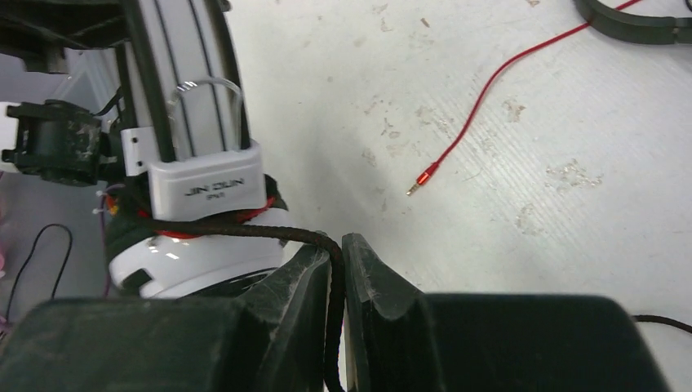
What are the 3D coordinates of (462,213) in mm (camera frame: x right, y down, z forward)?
(102, 16, 305)

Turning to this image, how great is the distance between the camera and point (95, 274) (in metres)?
0.52

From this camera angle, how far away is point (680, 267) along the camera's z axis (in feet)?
0.78

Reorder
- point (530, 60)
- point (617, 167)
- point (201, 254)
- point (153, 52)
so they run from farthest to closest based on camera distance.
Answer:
1. point (530, 60)
2. point (617, 167)
3. point (201, 254)
4. point (153, 52)

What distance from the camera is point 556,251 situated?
0.889 feet

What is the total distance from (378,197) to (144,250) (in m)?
0.22

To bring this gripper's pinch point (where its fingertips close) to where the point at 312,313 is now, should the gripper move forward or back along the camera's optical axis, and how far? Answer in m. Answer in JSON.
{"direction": "back", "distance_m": 0.071}

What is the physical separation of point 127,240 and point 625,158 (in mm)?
328

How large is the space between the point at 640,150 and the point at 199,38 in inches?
11.74

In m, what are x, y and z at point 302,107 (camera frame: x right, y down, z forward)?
(-0.046, -0.098, 0.394)

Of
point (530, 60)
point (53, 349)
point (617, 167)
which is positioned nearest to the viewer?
point (53, 349)

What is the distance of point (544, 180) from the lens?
11.03 inches

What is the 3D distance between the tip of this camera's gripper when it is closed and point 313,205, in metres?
0.23

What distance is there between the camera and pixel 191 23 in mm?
133

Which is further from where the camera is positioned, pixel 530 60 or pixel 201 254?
pixel 530 60

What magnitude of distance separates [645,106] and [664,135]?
2.5 cm

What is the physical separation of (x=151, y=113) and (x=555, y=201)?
280mm

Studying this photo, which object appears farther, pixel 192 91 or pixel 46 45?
pixel 46 45

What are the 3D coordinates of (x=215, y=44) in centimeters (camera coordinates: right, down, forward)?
(-4.9, -5.8, 13.6)

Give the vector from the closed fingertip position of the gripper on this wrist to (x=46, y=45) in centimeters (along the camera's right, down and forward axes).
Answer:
(-14.4, -9.2, 2.4)

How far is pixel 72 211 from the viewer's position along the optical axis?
0.57 metres

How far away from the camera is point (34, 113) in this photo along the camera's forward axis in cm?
36.2

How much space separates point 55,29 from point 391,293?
191 millimetres

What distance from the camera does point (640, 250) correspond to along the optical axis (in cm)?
24.8

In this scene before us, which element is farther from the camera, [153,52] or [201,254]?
[201,254]

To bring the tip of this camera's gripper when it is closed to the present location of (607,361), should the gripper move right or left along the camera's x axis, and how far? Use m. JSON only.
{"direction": "right", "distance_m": 0.026}

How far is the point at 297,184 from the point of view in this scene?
38.5 cm
